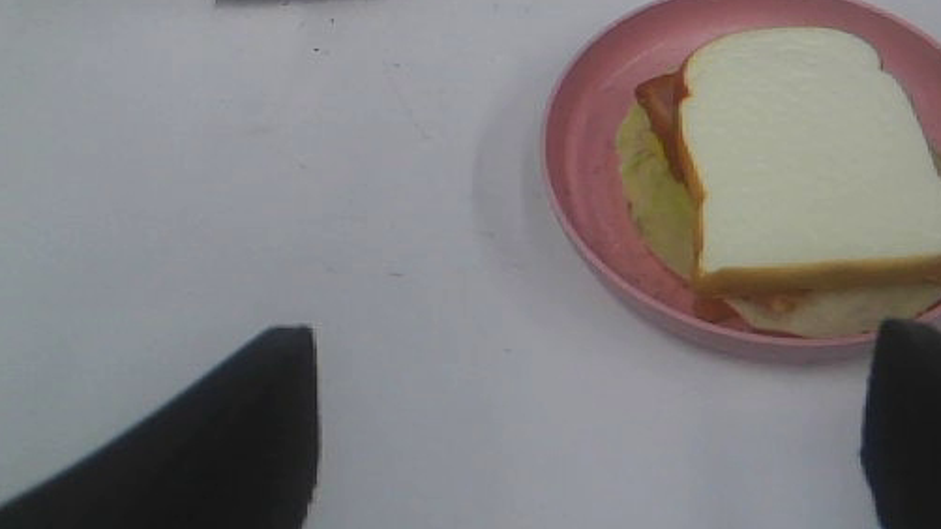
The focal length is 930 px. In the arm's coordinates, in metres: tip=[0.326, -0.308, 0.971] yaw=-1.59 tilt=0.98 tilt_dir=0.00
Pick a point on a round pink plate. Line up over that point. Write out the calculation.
Round pink plate: at (597, 92)
Going straight down, the gripper lands: below the image
Error right in the image ≈ 0.005 m
Error up in the image ≈ 0.249 m
Image right, in the arm's axes = (cos(yaw), sin(yaw)) = (cos(-1.59), sin(-1.59)) = (-0.019, -1.000)
Image up, in the arm's axes = (-sin(yaw), cos(yaw)) = (1.000, -0.019)
Move = error right * image right + error up * image up = 0.005 * (-0.019, -1.000) + 0.249 * (1.000, -0.019) = (0.249, -0.010) m
Goal = tip + move = (0.326, -0.308) + (0.249, -0.010) = (0.575, -0.318) m
Length of the move = sqrt(0.249^2 + (-0.010)^2) = 0.249 m
Lined up before moving (within 0.02 m)? 0.249 >= 0.02, so no
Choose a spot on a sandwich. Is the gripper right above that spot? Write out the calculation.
Sandwich: at (818, 171)
Going straight down, the gripper lands: below the image
Error right in the image ≈ 0.096 m
Error up in the image ≈ 0.170 m
Image right, in the arm's axes = (cos(yaw), sin(yaw)) = (cos(-1.59), sin(-1.59)) = (-0.019, -1.000)
Image up, in the arm's axes = (-sin(yaw), cos(yaw)) = (1.000, -0.019)
Move = error right * image right + error up * image up = 0.096 * (-0.019, -1.000) + 0.170 * (1.000, -0.019) = (0.168, -0.099) m
Goal = tip + move = (0.326, -0.308) + (0.168, -0.099) = (0.494, -0.407) m
Length of the move = sqrt(0.168^2 + (-0.099)^2) = 0.195 m
Lined up (within 0.02 m)? 0.195 >= 0.02, so no
